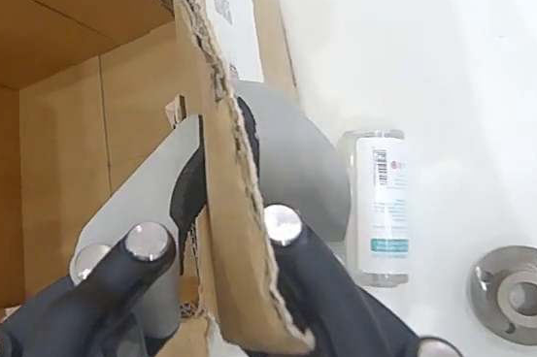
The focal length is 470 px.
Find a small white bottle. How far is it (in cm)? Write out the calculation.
Position in the image: (377, 242)
Edges: (371, 129), (381, 286)
Span in pixels = √((381 - 371)² + (286 - 129)²) = 157 px
True span ≈ 9.6 cm
Distance = focal length × true span / span in pixels = 470 × 9.6 / 157 = 28.7 cm
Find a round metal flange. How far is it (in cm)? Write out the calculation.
Position in the image: (523, 291)
Edges: (524, 246), (524, 344)
Span in pixels = 344 - 246 = 98 px
True span ≈ 5.6 cm
Distance = focal length × true span / span in pixels = 470 × 5.6 / 98 = 26.9 cm
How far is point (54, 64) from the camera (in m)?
0.462
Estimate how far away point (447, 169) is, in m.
0.298
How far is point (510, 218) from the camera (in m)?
0.277
